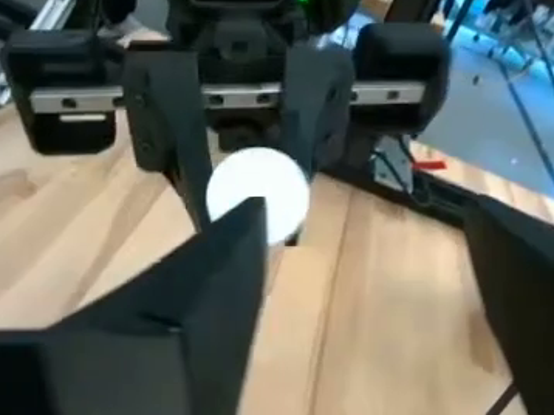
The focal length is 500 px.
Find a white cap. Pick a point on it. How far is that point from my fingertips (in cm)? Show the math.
Where the fingertips would meet: at (379, 222), depth: about 10.9 cm
White cap: at (257, 172), depth: about 13.3 cm
Forward = object depth - fingertip depth = 13.3 - 10.9 = 2.4 cm
Right of the fingertips: about -3.0 cm
Down from the fingertips: about -0.9 cm
Straight-line distance = sqrt(forward^2 + right^2 + down^2) = sqrt(2.4^2 + (-3.0)^2 + (-0.9)^2) = 3.9 cm
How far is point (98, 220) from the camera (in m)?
0.436
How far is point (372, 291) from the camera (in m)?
0.488
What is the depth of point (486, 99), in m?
3.746
